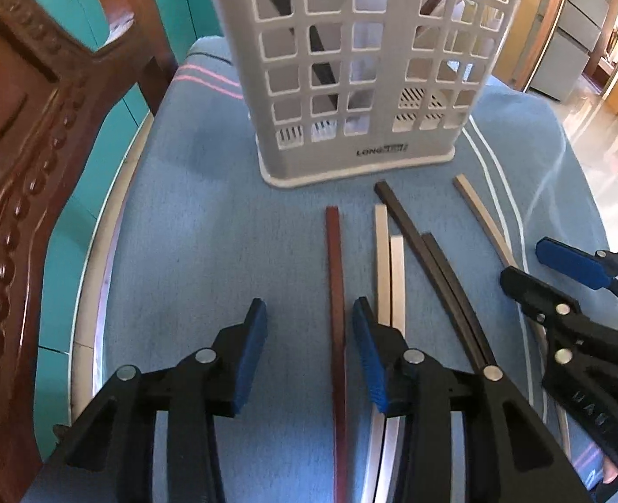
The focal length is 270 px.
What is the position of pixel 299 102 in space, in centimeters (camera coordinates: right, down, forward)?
(-0.4, -5.9, 9.7)

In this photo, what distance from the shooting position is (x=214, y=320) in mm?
108

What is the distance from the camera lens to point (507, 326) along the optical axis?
102mm

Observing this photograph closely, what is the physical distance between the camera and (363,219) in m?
0.127

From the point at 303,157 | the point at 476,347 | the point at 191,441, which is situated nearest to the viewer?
the point at 191,441

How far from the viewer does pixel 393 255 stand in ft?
0.385

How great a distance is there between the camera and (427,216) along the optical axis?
12.7cm

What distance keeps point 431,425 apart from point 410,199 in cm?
10.8

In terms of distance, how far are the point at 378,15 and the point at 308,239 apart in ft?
0.319

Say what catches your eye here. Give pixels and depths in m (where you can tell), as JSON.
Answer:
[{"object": "reddish-brown chopstick", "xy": [336, 272], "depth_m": 0.115}, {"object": "white slotted utensil holder", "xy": [364, 64]}]

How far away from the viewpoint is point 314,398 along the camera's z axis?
9.5 cm

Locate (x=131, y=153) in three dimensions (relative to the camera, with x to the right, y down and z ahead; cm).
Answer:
(-63.0, -33.9, 76.7)

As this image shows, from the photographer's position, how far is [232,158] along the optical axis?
0.144m

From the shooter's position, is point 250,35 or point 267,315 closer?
point 250,35

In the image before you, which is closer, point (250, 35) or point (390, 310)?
point (250, 35)

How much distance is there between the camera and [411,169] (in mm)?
139

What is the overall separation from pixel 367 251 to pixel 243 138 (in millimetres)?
99

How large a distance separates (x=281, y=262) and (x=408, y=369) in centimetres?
7.0
